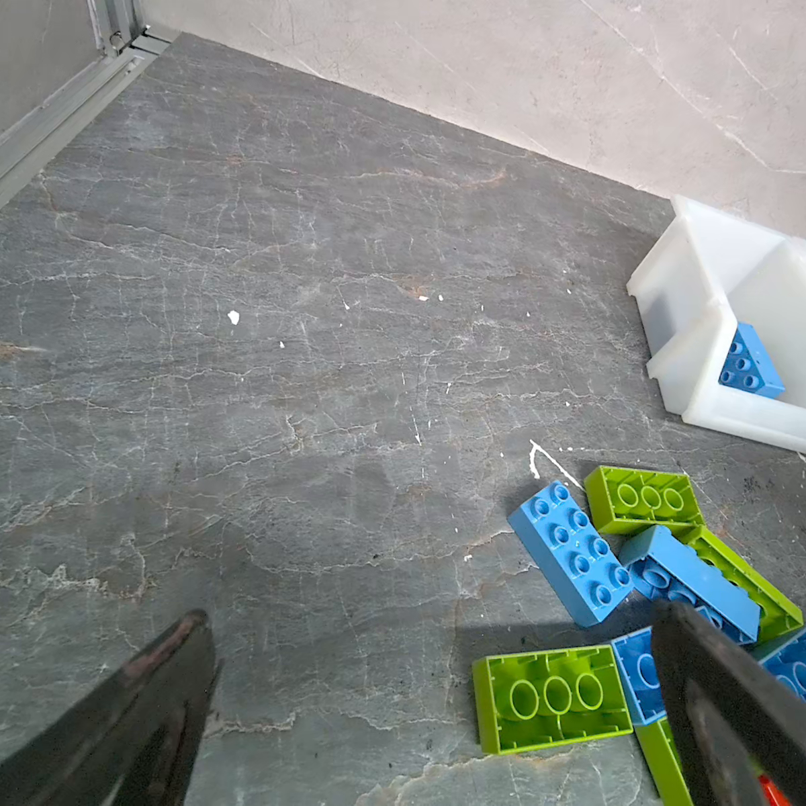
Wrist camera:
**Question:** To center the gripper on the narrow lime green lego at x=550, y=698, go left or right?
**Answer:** right

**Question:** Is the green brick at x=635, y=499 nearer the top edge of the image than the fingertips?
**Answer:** yes

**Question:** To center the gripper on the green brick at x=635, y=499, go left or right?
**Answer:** right

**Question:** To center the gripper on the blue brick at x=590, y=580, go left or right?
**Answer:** right

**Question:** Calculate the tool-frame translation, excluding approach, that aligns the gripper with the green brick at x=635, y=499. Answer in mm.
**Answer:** 117 millimetres right and 88 millimetres down

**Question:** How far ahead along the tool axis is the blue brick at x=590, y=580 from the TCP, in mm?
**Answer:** 102 millimetres

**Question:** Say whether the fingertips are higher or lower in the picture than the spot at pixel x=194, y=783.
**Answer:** higher

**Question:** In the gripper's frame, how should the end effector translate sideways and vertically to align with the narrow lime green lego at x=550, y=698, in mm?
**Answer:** 51 millimetres right and 121 millimetres down

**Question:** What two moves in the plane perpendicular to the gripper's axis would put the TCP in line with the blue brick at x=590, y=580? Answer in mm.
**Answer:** 79 millimetres right and 101 millimetres down

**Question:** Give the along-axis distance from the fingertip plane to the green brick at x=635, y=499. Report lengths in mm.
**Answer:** 144 millimetres

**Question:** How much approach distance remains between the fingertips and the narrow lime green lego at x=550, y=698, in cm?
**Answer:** 5.9 centimetres

